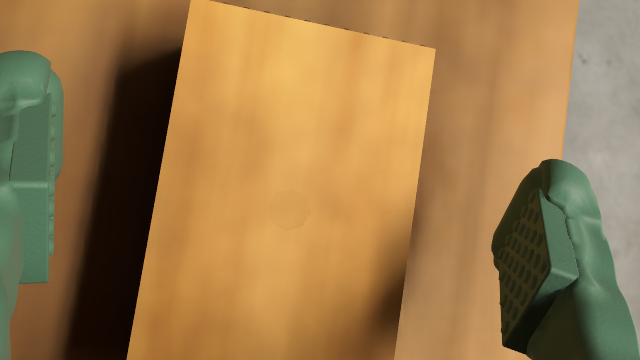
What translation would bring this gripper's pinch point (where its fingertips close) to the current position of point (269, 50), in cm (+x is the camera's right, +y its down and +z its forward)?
(-0.7, -2.6, 0.4)

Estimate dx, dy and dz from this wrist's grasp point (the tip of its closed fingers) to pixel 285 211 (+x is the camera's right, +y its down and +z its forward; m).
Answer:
(-0.003, 0.011, 0.002)

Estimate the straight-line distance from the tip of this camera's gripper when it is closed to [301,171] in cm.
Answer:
0.4

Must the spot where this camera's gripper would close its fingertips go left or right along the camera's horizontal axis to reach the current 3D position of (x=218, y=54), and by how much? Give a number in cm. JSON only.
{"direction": "left", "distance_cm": 1.9}

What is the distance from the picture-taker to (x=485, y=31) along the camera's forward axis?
0.188 metres

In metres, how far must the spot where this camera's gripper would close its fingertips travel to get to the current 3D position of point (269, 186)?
0.009

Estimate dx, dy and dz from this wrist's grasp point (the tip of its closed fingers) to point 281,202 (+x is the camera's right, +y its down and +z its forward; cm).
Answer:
(-0.4, 0.9, 0.2)

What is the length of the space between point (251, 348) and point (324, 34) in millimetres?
75

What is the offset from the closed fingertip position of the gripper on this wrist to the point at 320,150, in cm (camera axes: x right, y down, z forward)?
(0.5, -0.3, 0.4)

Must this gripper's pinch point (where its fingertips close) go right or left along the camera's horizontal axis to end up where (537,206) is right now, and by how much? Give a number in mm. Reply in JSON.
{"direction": "right", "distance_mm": 51}

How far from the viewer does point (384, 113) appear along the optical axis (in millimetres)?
143

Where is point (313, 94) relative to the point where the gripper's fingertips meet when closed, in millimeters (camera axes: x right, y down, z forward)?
(3, -16, 5)

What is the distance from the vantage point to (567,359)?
9.9 cm

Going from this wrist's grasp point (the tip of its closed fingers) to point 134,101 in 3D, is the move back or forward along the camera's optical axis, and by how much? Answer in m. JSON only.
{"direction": "forward", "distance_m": 0.031}

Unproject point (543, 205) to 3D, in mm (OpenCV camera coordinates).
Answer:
(47, 5, 125)

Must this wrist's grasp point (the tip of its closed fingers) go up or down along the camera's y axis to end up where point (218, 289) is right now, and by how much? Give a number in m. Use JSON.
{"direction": "down", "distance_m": 0.029}

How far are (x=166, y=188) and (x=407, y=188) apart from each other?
5.6 cm

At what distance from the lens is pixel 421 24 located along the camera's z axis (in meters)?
0.184

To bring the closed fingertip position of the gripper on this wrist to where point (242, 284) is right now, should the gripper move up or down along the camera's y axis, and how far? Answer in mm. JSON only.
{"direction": "down", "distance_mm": 28}

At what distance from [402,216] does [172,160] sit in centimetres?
5.5
